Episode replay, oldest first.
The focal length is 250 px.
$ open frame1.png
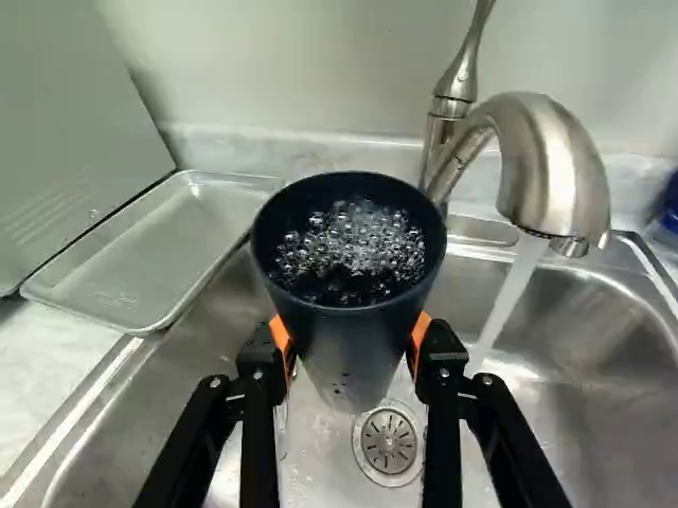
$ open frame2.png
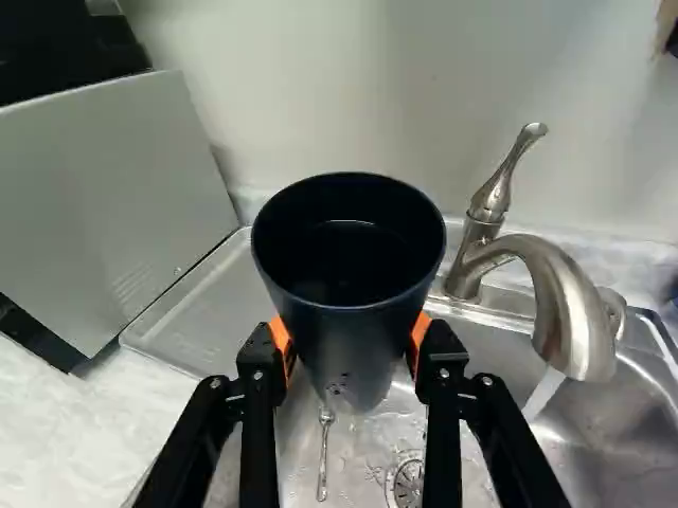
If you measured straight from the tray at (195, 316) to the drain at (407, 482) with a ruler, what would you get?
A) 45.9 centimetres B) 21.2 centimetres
A
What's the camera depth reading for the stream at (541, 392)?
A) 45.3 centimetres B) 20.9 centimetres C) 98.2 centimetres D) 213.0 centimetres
B
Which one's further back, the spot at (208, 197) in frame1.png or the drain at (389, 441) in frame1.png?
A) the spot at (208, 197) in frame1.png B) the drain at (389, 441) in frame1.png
A
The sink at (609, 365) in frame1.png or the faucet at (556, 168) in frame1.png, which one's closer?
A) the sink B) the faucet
B
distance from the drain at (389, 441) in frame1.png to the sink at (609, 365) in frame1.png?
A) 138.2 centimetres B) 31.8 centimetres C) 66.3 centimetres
B
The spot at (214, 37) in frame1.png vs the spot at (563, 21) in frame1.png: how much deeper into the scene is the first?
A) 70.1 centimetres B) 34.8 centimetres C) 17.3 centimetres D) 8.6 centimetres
D
